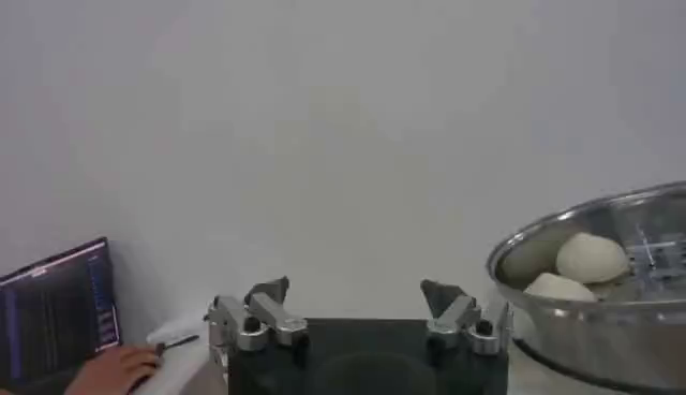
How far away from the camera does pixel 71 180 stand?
79.5cm

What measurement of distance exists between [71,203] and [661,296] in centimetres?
104.3

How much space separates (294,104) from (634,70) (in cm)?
59.8

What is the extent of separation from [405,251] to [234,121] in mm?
437

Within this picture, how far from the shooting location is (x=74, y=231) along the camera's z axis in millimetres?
807

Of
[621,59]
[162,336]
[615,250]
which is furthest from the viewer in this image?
[162,336]

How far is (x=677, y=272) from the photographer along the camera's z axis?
38.3cm

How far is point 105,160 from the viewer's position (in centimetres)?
77.9

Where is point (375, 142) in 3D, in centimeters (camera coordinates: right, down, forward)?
(6.8, -10.8, 68.5)

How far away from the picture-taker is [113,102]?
2.501 ft

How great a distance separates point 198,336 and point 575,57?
829mm

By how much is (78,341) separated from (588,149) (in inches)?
43.16

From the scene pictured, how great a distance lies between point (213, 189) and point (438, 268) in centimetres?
49.2

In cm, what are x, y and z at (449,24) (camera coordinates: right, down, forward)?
(19.8, -31.5, 63.8)

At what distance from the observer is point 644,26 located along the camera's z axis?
581 mm

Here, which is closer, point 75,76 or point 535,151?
point 535,151

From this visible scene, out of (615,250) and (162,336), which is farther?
(162,336)

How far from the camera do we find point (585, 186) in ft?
2.060

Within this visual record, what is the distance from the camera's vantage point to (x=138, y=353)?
575mm

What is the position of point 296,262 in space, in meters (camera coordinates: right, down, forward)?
(-0.093, 0.135, 0.741)

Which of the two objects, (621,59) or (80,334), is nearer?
(621,59)

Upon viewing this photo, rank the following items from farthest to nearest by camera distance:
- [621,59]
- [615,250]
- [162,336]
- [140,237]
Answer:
[140,237], [162,336], [621,59], [615,250]

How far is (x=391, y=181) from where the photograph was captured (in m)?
0.689
